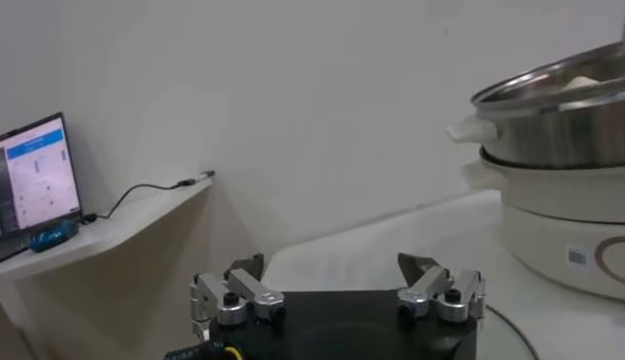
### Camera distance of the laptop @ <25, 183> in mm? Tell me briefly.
About 773 mm.

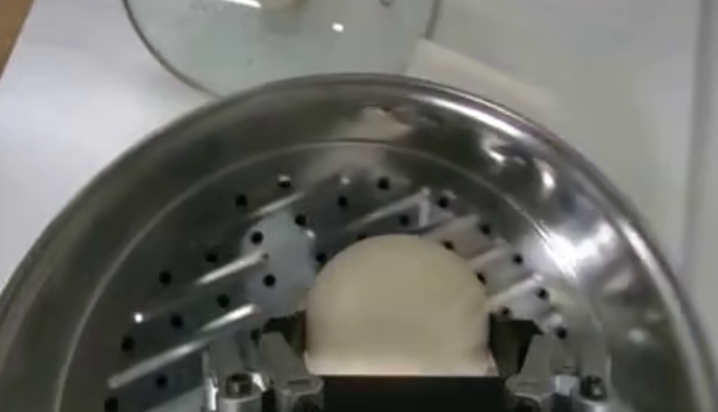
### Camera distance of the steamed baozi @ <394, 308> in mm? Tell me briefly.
About 232 mm.

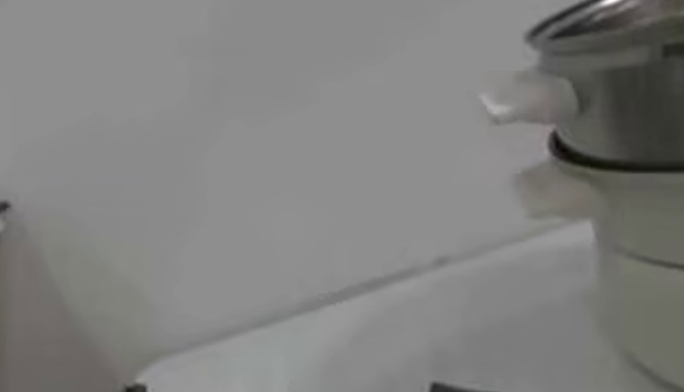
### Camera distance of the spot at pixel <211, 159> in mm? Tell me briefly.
About 734 mm.

